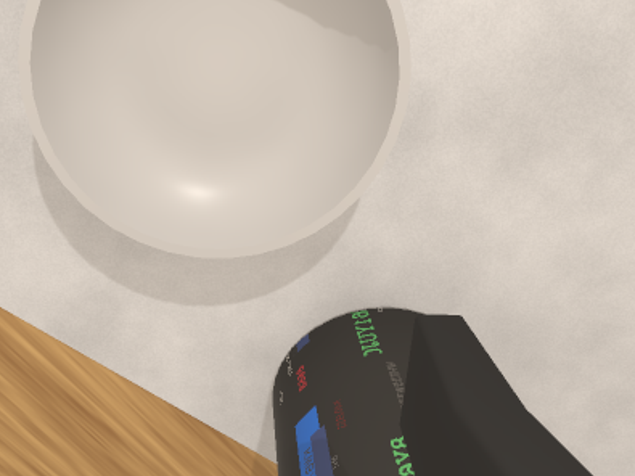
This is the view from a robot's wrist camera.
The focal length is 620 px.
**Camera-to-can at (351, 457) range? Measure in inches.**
About 6.4 inches

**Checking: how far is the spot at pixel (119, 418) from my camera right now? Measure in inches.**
About 9.1 inches

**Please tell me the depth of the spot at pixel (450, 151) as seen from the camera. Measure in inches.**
About 7.8 inches

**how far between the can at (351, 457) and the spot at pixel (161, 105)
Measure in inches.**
About 4.3 inches

